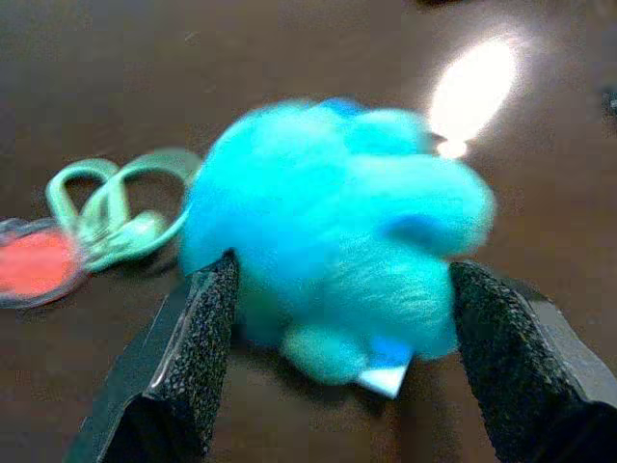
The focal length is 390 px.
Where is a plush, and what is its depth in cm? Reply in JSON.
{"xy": [337, 260], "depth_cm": 9.5}
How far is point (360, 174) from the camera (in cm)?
9.9
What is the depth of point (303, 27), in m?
0.191
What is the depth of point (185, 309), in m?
0.078
